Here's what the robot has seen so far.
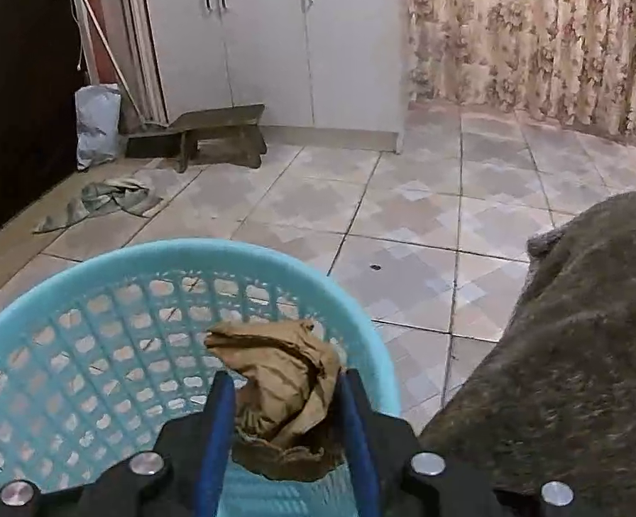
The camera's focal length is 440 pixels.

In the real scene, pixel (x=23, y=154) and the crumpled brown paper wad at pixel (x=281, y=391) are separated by 1.73 meters, point to point.
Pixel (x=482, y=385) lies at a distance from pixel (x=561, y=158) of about 1.73 meters.
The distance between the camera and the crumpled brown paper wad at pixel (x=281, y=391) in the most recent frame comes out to 0.12 meters.
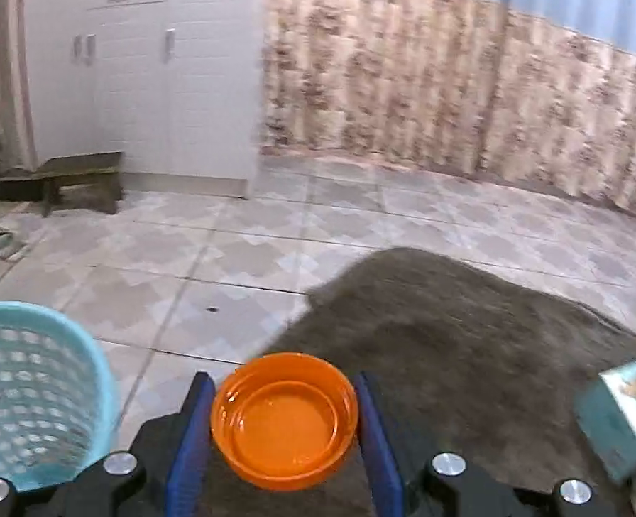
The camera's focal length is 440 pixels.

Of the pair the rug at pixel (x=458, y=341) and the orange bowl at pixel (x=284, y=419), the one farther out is the rug.
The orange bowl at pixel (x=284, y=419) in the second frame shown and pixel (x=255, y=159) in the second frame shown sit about 1.62 meters from each other.
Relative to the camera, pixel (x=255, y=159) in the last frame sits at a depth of 1.66 meters.
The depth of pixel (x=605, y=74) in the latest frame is 1.84 meters.
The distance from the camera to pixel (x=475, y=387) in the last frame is 0.29 meters.
